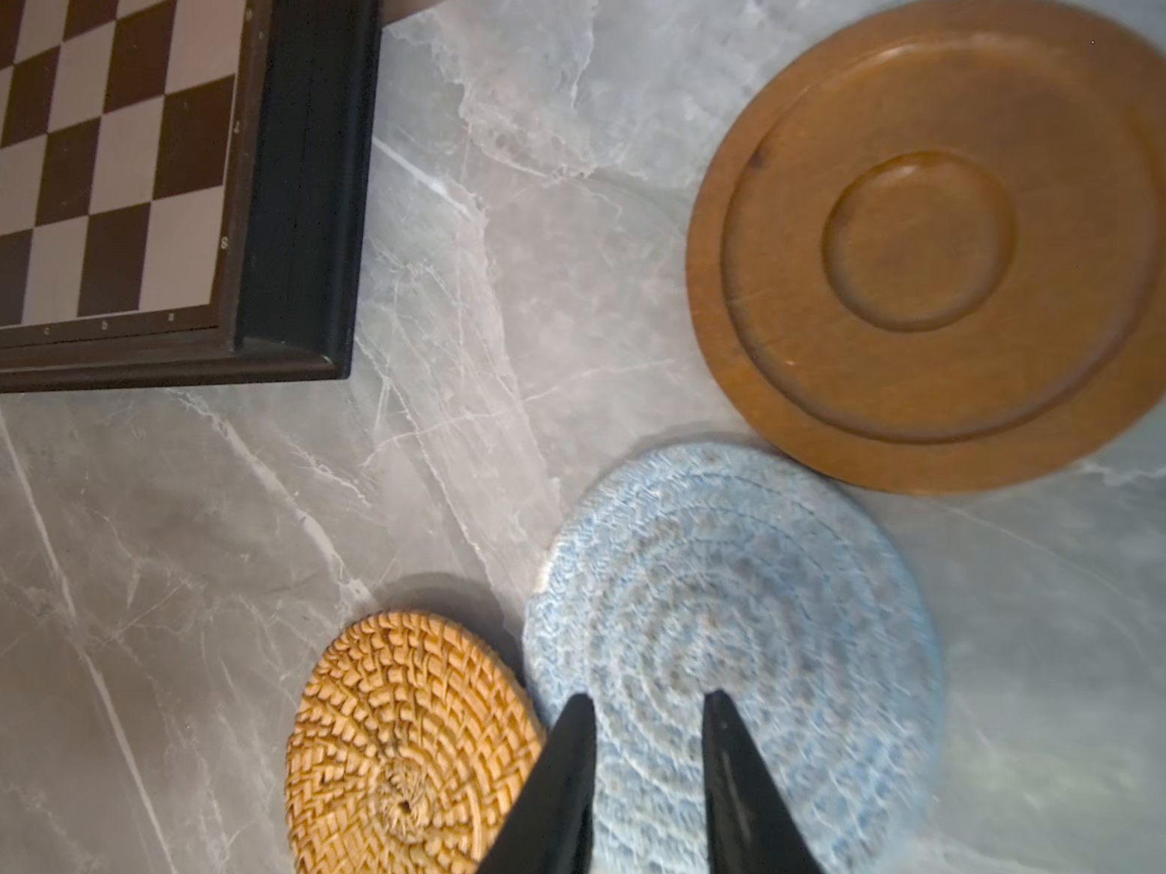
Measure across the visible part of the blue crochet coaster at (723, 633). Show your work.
Real span ≈ 10.6 cm
Edges: (525, 670), (941, 661)
Span in pixels = √((941 − 525)² + (670 − 661)²) = 416 px
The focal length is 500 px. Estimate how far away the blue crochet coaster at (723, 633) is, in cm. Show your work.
Distance = focal length × real span / span in pixels = 500 × 10.6 / 416 = 12.7 cm
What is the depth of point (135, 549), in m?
0.213
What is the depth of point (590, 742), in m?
0.084
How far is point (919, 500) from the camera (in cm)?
11.9
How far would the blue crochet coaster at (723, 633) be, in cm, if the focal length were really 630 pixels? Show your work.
Distance = focal length × real span / span in pixels = 630 × 10.6 / 416 = 16.1 cm
